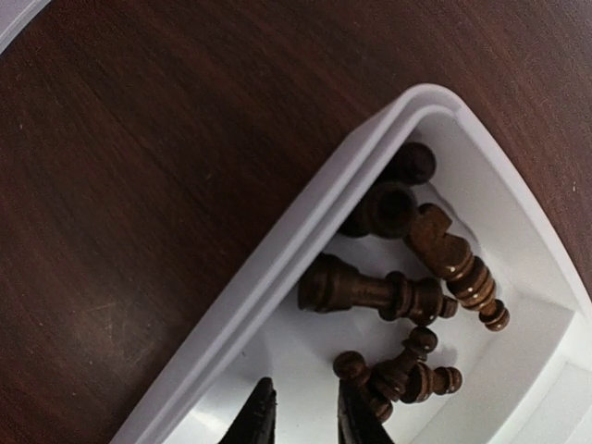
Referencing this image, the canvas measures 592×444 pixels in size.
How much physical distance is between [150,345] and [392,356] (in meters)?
0.088

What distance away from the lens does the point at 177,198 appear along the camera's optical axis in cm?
9.3

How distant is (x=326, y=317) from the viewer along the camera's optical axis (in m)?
0.101

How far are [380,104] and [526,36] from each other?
11.2 centimetres

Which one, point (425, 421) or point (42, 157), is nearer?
point (42, 157)

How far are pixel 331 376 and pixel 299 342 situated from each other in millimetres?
19

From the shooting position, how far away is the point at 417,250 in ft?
0.307

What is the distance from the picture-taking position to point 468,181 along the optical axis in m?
0.082

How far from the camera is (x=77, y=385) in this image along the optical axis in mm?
89

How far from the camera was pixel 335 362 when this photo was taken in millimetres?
103

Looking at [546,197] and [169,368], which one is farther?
[546,197]

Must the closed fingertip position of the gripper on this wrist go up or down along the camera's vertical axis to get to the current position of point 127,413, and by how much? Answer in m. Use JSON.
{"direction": "down", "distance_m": 0.018}

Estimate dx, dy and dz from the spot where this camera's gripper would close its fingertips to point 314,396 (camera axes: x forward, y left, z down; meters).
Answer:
(0.009, -0.003, 0.007)

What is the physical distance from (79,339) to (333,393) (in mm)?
96

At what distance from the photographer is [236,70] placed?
9.4 cm

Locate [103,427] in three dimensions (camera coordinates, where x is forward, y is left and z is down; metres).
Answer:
(0.092, 0.082, 0.081)

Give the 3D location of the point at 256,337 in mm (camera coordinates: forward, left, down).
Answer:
(97, 16, 35)

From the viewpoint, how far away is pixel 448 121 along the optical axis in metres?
0.066

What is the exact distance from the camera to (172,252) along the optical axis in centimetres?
9.4

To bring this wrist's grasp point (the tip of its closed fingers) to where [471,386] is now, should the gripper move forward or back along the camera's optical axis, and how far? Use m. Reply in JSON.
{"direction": "forward", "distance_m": 0.017}

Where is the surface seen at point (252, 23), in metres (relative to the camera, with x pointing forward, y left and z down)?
(0.093, 0.018, -0.074)

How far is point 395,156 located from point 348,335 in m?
0.062

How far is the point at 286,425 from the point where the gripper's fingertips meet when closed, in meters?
0.023

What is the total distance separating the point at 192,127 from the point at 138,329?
0.232 ft
